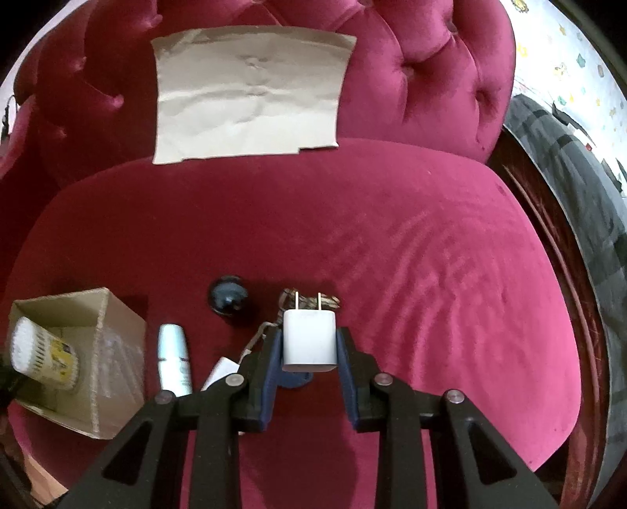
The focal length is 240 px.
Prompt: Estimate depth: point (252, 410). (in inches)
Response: about 2.6 inches

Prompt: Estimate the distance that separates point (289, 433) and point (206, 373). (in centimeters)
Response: about 8.6 centimeters

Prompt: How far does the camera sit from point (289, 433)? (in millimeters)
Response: about 162 millimeters

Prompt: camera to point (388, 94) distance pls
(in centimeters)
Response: about 31.9 centimeters

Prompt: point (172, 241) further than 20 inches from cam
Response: no

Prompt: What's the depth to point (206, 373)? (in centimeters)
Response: about 18.0 centimeters

